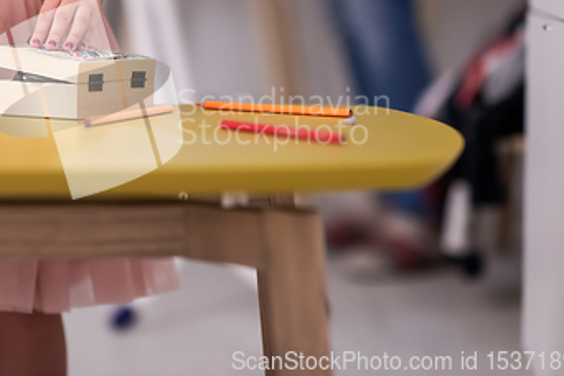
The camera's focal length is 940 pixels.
> Judging from the image, how far is the red pencil near (284, 131) from the colored pencil near (277, 108)? Roughly is fine.
They're about 5 inches apart.
> I'd like the distance from the camera to the colored pencil near (277, 108). Roughly is fine.
The colored pencil near (277, 108) sits about 41 inches away.
